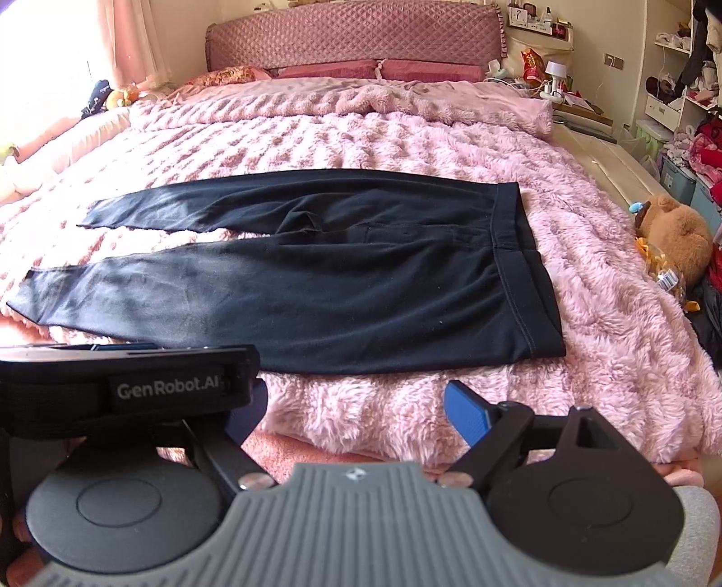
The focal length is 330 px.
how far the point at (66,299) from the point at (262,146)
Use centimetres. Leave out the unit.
56.6
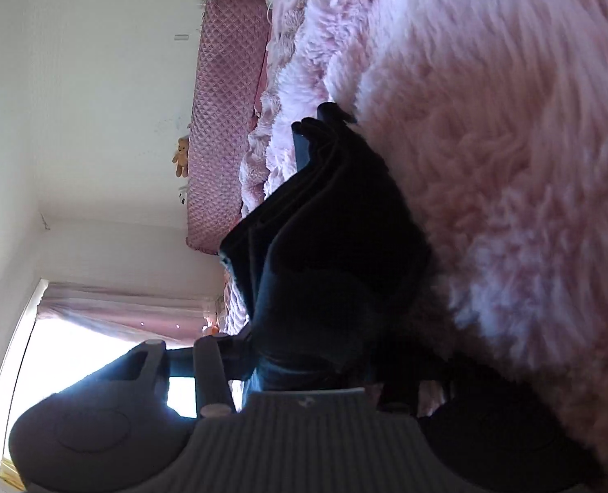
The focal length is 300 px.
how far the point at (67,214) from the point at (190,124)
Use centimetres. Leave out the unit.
155.2
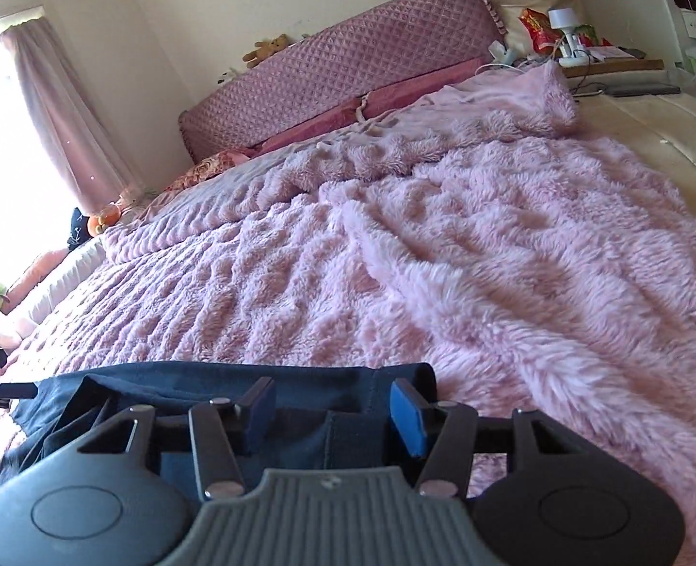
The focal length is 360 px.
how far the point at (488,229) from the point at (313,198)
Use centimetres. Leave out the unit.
38.2
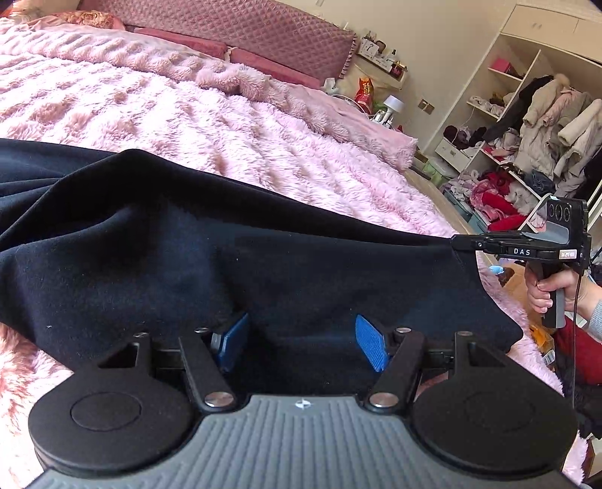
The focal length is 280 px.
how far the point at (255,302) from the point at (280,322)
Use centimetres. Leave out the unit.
2.0
